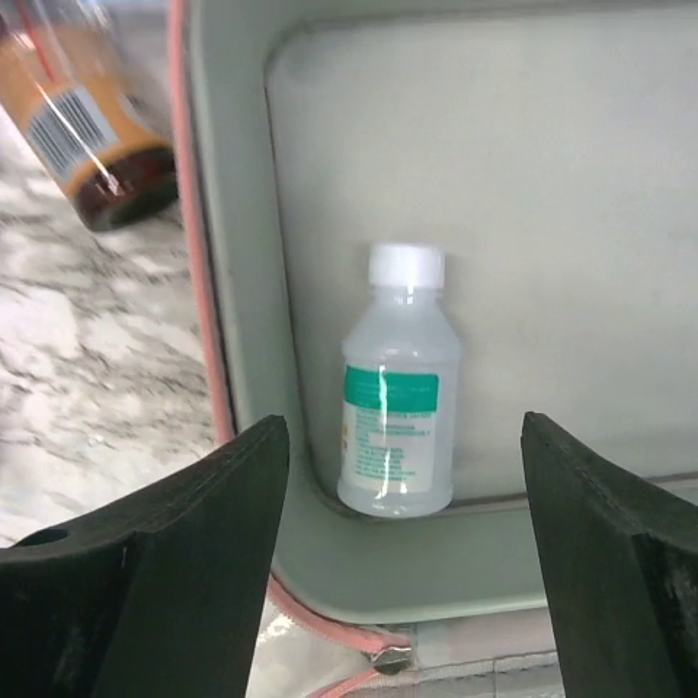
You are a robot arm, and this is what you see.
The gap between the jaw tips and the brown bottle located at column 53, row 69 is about 17 centimetres.
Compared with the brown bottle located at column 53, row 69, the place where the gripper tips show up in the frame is lower.
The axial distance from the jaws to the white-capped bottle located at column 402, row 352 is 5 centimetres.
